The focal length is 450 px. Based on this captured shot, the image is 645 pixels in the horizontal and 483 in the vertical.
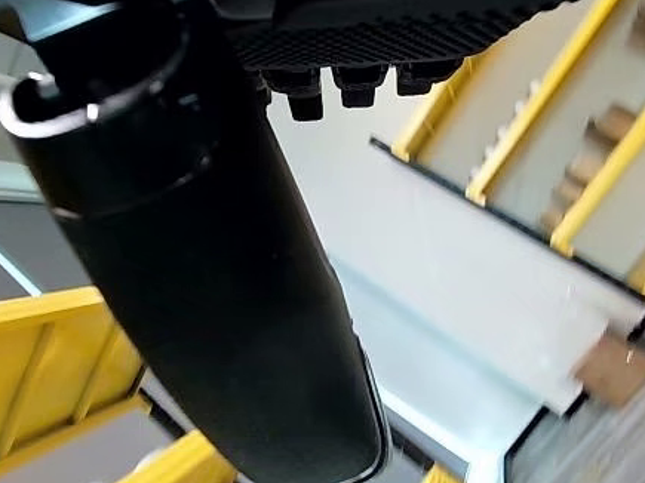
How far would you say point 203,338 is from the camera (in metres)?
0.08

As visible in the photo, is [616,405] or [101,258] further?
[616,405]

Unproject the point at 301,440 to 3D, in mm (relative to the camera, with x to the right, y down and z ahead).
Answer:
(-5, 40, 92)

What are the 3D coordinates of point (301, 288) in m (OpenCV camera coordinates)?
(-0.004, 0.008, 0.079)

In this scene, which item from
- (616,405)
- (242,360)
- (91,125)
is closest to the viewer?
(91,125)

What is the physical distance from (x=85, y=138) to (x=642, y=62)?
2335 millimetres

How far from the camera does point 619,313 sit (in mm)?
1850

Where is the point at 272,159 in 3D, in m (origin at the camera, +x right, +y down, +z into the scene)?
(-0.008, -0.013, 0.071)

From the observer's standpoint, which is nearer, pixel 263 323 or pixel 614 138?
pixel 263 323

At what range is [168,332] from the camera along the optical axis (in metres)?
0.08

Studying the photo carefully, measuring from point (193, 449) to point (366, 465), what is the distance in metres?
0.76

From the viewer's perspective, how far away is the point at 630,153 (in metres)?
1.60

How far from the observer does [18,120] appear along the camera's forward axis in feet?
0.20

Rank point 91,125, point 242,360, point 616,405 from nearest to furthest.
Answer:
point 91,125 → point 242,360 → point 616,405

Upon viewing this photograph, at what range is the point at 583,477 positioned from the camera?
159.0 centimetres

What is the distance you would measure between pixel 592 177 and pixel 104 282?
1998 mm

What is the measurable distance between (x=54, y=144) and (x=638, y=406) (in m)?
1.95

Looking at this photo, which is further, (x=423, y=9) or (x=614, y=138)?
(x=614, y=138)

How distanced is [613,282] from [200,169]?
194.0 cm

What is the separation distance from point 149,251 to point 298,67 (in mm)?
44

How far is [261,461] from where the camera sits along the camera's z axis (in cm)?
9.4

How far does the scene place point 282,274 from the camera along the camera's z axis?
7.6 cm

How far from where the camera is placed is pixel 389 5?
6.3cm
